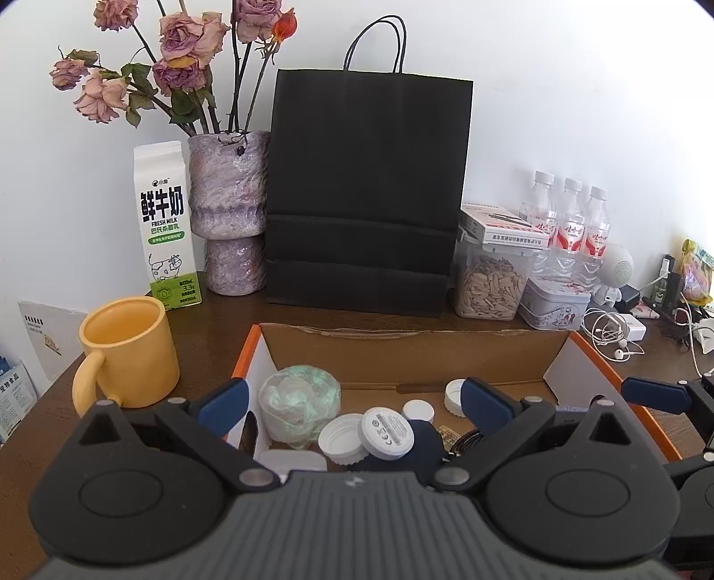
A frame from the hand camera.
### Could you estimate how far the spot at pixel 126,133 is from the camera?
A: 24 cm
B: 47 cm
C: 13 cm
B

### If I'm looking through this camera, how far away is the spot at pixel 146,240?
A: 18 cm
B: 37 cm
B

### Please report the distance between the lens and the spot at pixel 111,224.
A: 98 cm
B: 55 cm
B

### Can you measure the spot at pixel 126,133 to the spot at pixel 146,240?
A: 31 cm
B: 12 cm
C: 19 cm
D: 51 cm
A

### What's the z-distance of the spot at pixel 182,235 from the camera?
A: 60 cm
B: 40 cm
C: 89 cm
B

### Which is nearer in depth, the spot at pixel 495,312 or the spot at pixel 288,82?
A: the spot at pixel 288,82
B: the spot at pixel 495,312
A

### What's the range from the camera to the spot at pixel 185,37?
A: 7 cm
B: 24 cm
C: 12 cm
D: 3 cm
B

